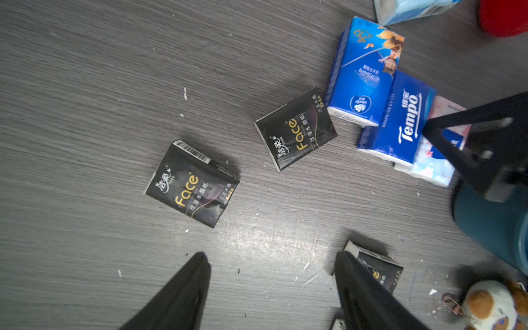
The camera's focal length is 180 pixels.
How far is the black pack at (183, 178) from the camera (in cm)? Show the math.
Real size ≈ 6.1 cm
Opposite edges: (159, 164), (226, 204)
Size in pixels = √((226 − 159)² + (204 − 164)²) = 78 px
Distance = focal length × real size ÷ size in pixels = 180 × 6.1 ÷ 78 = 14.1 cm
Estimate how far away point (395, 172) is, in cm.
20.8
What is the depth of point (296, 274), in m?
0.20
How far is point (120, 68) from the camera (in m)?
0.15
